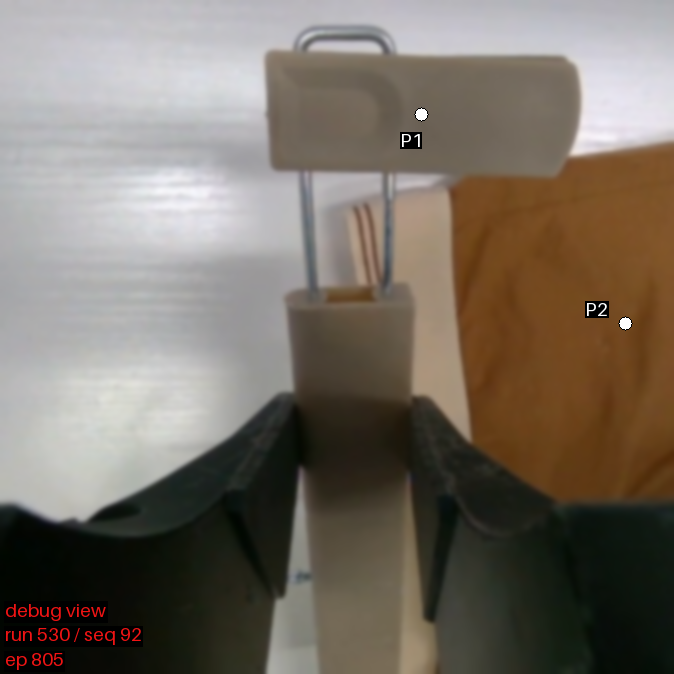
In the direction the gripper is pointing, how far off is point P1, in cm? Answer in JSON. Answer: {"value_cm": 1.1}
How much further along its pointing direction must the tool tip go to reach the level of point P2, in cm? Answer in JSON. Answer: {"value_cm": 6.2}
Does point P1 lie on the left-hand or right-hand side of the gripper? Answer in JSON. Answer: {"value": "right"}
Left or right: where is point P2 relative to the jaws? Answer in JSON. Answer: {"value": "right"}
